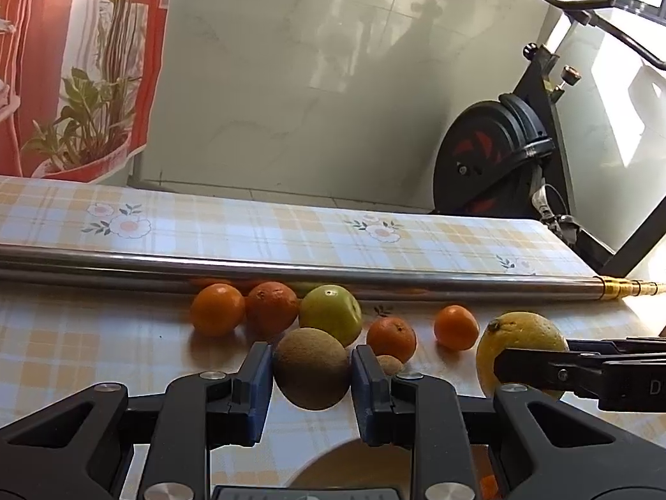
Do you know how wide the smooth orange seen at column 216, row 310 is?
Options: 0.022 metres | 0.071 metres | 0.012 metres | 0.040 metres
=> 0.040 metres
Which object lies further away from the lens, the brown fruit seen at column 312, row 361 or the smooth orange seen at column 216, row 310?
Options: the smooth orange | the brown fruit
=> the smooth orange
